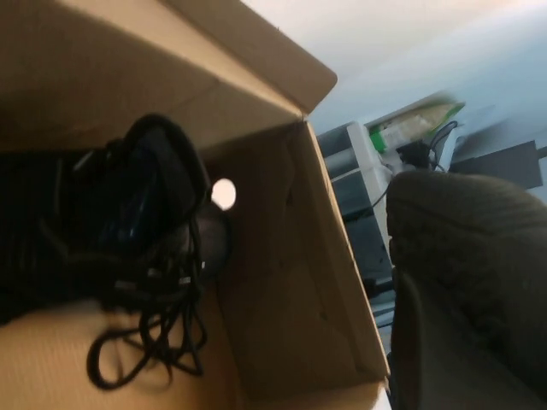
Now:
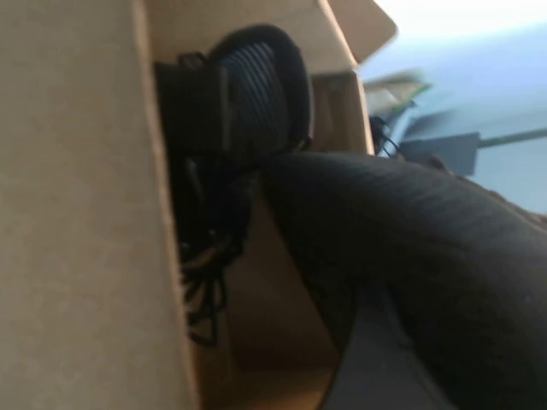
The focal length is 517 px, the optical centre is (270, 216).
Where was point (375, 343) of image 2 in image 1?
on the gripper
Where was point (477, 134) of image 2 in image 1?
[533, 144]
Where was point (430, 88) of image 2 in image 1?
[464, 106]
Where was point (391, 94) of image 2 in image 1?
[424, 119]
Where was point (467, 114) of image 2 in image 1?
[519, 123]
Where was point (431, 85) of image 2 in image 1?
[464, 104]
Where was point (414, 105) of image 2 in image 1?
[457, 124]
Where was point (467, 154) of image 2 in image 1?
[527, 163]
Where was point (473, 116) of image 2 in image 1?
[526, 125]
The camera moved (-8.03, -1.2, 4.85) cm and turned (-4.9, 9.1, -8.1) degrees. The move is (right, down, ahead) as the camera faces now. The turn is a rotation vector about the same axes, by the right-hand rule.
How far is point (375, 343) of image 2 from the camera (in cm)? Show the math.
Match in image 1: it moves with the camera, so can't triangulate
Depth ≈ 8.2 cm
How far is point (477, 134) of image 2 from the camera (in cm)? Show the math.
Match in image 1: (533, 144)
Lens distortion: small
Corrected for the turn = (533, 144) rotated by (4.9, -9.1, 8.1) degrees = (449, 135)
Disparity in x = 449 - 477 = -28 px
Pixels from centre = 449 - 270 = 179 px
Depth = (focal length * move right - pixels from centre * move ahead) / disparity = (517 * (-8.03) - 179 * 4.85) / (-28) = (-4151.51 - 868.15) / (-28) = -5019.66 / (-28) = 179.3 cm
